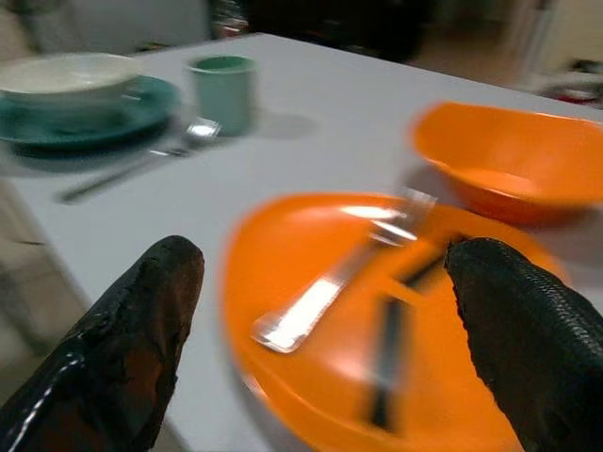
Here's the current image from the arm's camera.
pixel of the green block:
Not in view
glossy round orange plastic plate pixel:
(311, 377)
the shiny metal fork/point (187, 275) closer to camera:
Point (187, 275)
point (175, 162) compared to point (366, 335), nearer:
Point (366, 335)
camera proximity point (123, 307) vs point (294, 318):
Point (123, 307)
